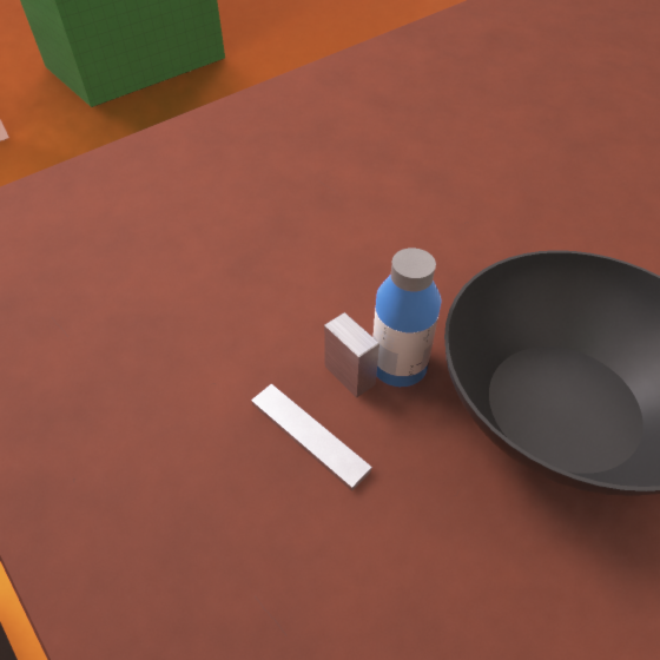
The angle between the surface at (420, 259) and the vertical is 90 degrees.
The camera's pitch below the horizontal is 50 degrees.
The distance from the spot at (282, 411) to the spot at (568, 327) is 25.1 centimetres.
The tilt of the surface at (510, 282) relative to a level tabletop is 65 degrees.
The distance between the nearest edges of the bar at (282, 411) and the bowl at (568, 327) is 8.0 centimetres.
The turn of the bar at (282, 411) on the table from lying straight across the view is 43 degrees.
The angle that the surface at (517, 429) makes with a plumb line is 90 degrees.
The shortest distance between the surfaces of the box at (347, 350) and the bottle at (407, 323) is 0.6 centimetres.
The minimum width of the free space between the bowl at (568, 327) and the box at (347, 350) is 4.8 centimetres.
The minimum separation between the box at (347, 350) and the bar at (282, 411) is 4.0 centimetres.
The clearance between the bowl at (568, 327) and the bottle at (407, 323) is 0.6 centimetres.
